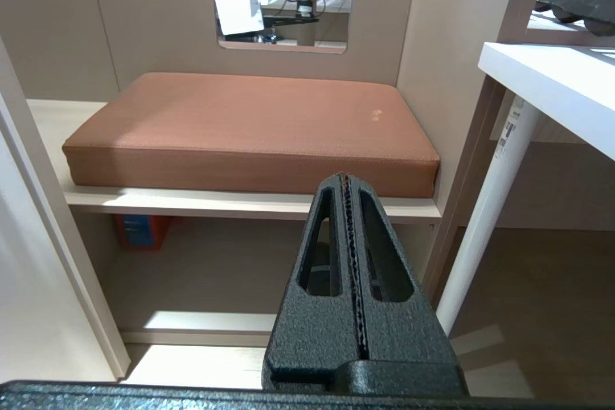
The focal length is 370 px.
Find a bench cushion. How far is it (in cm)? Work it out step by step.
Location: (249, 128)
Edges: (80, 127), (429, 141)
Size in the image = √((429 - 80)² + (141 - 127)²) = 349 px
Physical size ≈ 67.8 cm
Depth = focal length × physical size / size in the image = 370 × 67.8 / 349 = 71.9 cm
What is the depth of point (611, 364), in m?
0.927
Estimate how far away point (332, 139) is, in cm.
70.1
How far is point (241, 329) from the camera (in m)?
0.872
